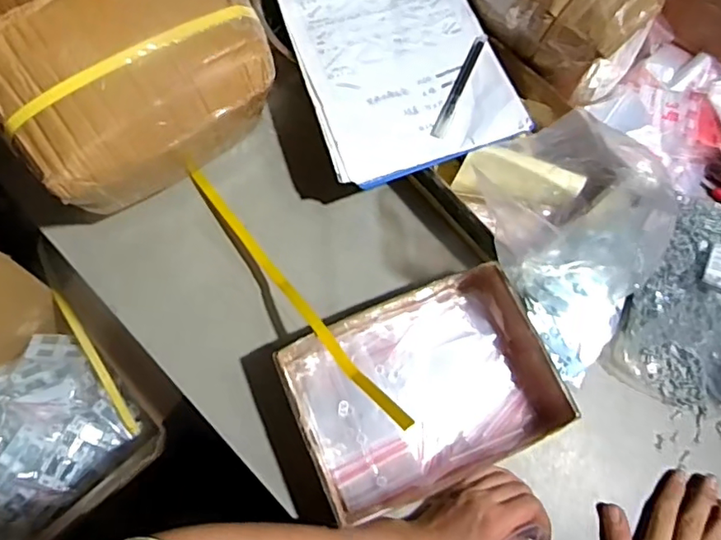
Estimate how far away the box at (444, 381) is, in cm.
58.7
